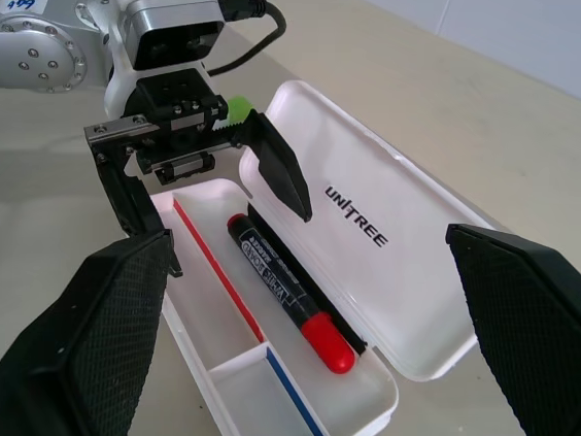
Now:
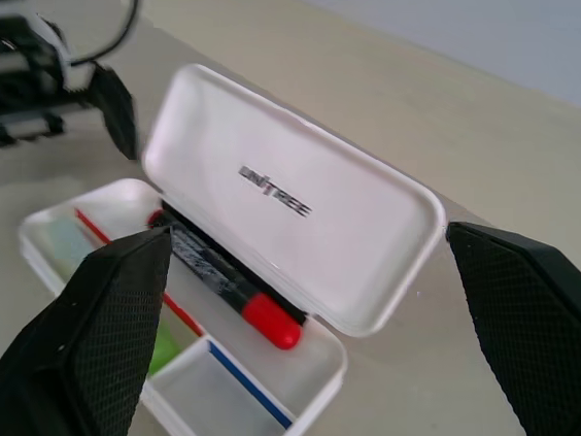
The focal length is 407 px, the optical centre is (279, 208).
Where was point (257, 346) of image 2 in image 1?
[311, 364]
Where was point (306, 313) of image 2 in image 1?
[366, 344]
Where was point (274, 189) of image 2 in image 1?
[356, 214]
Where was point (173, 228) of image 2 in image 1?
[253, 234]
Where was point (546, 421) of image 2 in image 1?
on the gripper
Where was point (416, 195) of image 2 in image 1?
hidden
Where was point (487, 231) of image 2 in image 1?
on the gripper
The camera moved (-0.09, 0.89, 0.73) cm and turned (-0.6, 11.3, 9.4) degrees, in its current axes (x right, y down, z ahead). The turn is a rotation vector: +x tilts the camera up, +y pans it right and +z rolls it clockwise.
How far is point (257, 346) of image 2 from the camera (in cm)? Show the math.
Match in image 1: (311, 364)
Lens distortion: small
With the camera's turn undone = (311, 364) rotated by (0.6, -11.3, -9.4) degrees = (256, 358)
Disparity in y = 358 - 346 = 12 px
Pixels from centre = 358 - 208 = 150 px
Depth = (focal length * move down - pixels from centre * move ahead) / disparity = (407 * 0.89 - 150 * 0.73) / 12 = (362.23 - 109.5) / 12 = 252.73 / 12 = 21.1 cm
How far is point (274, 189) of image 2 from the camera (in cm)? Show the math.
Match in image 1: (356, 214)
Lens distortion: small
With the camera's turn undone = (356, 214) rotated by (0.6, -11.3, -9.4) degrees = (275, 204)
Disparity in y = 204 - 189 = 15 px
Pixels from centre = 204 - 208 = -4 px
Depth = (focal length * move down - pixels from centre * move ahead) / disparity = (407 * 0.89 - (-4) * 0.73) / 15 = (362.23 - (-2.92)) / 15 = 365.15 / 15 = 24.3 cm
